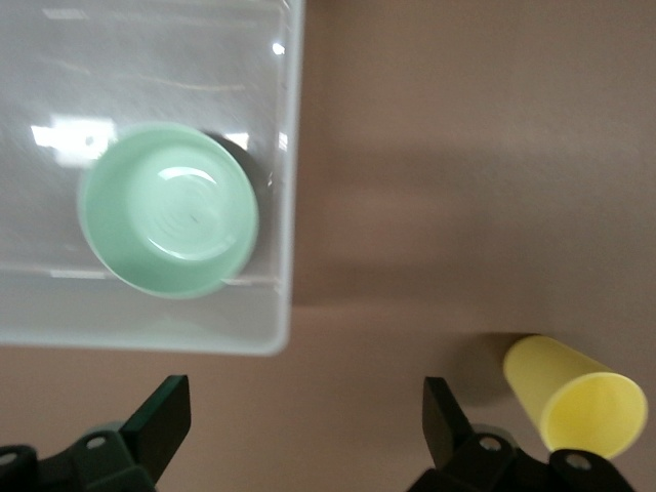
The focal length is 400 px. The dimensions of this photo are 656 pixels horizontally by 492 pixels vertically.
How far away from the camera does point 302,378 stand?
355mm

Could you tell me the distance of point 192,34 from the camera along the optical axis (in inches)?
11.17

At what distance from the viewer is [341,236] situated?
12.85 inches

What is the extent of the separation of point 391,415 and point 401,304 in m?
0.110

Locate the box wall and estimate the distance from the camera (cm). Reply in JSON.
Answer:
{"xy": [154, 333], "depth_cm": 25.3}

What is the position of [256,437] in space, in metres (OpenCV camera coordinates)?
(-0.069, 0.173, 0.367)

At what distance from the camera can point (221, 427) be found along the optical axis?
363 millimetres

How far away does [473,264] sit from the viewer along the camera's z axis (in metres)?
0.338

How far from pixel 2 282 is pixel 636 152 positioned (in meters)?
0.516

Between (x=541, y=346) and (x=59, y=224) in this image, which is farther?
(x=541, y=346)

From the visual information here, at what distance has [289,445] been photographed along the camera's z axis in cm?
37.1

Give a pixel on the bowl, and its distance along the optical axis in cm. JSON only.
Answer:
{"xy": [169, 209], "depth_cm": 31.4}

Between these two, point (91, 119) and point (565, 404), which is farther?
point (565, 404)

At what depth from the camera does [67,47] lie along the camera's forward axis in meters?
0.282

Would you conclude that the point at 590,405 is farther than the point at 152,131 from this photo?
Yes

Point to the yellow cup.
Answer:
(576, 395)

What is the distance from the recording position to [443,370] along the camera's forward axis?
1.183 feet

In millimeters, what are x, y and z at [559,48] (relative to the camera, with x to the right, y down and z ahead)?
(174, -154, 300)

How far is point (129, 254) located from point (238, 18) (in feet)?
0.626

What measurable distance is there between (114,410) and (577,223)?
0.437 meters
